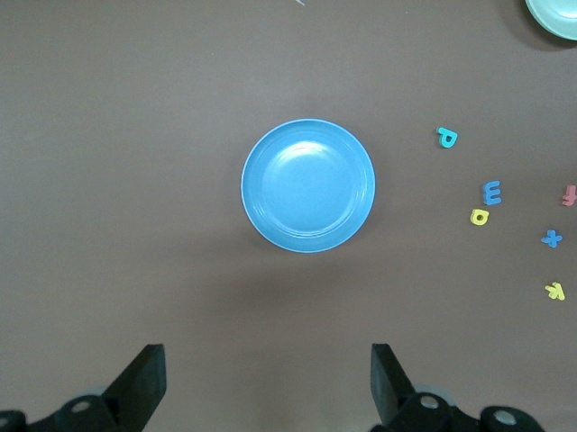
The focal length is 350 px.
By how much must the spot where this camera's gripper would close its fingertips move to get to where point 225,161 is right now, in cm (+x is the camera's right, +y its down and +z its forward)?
(-8.8, -15.0, 36.1)

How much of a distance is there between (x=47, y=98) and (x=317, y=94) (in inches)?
15.35

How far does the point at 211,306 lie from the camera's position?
564mm

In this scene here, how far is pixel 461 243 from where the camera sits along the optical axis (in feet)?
1.857

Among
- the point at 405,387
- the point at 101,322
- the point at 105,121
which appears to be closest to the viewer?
the point at 405,387

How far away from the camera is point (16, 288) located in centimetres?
54.4

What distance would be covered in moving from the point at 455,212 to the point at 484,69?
0.219 meters

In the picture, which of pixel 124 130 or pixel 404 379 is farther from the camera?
pixel 124 130

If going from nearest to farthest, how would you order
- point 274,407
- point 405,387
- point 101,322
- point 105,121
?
point 405,387, point 105,121, point 101,322, point 274,407

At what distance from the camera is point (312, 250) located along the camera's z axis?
52.9cm

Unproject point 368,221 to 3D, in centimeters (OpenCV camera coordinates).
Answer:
(12.1, 0.3, 55.2)

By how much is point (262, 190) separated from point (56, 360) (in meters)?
0.442

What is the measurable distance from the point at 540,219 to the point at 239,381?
0.567m

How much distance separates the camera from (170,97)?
505 millimetres

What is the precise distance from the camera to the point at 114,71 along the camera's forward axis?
0.495 meters

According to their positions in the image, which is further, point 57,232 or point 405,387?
point 57,232

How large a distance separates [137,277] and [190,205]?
5.71 inches

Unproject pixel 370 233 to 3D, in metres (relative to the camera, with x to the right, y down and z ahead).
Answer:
(0.127, 0.022, 0.556)

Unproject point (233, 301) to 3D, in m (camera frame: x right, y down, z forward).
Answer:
(-0.093, 0.131, 0.564)

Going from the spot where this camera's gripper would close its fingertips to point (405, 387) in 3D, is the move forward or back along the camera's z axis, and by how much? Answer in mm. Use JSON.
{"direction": "back", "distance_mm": 50}

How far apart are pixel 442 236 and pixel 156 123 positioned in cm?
47.5

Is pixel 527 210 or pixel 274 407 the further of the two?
pixel 274 407

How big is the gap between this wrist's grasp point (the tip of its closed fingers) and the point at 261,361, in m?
0.458

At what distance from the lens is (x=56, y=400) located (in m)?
0.580

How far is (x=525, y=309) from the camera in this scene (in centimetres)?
59.3

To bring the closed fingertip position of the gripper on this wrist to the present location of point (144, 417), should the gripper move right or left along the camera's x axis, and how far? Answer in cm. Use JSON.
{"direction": "left", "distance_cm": 4.5}

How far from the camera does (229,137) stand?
0.519m
